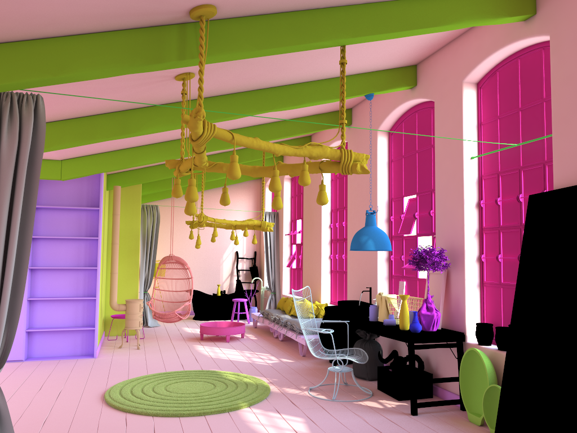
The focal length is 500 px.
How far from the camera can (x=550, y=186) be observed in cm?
463

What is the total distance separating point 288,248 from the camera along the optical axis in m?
12.2

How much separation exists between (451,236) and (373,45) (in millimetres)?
2284

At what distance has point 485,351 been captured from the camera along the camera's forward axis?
16.7 ft

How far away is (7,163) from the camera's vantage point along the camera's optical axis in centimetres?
346

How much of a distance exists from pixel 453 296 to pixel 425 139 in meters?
2.21

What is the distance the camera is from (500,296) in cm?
521

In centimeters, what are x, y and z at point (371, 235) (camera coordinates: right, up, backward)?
(101, -16, -605)

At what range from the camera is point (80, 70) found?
11.1 ft

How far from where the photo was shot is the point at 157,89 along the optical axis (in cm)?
498

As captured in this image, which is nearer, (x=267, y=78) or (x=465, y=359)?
(x=465, y=359)

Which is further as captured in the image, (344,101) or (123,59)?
(344,101)

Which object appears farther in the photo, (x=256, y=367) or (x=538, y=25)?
(x=256, y=367)

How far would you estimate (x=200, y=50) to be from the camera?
11.4ft

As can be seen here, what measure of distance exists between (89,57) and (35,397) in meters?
4.09

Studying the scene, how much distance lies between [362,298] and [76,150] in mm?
4690

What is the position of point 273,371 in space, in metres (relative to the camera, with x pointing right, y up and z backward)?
(-0.22, -2.09, -6.99)

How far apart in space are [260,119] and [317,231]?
9.91ft

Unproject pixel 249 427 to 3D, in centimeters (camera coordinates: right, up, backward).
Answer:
(-37, -193, -472)

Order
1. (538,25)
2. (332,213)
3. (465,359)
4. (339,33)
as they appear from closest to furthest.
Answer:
(339,33), (538,25), (465,359), (332,213)

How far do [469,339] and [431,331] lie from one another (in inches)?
16.4

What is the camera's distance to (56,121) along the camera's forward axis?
5.19 meters

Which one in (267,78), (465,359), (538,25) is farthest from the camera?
(267,78)
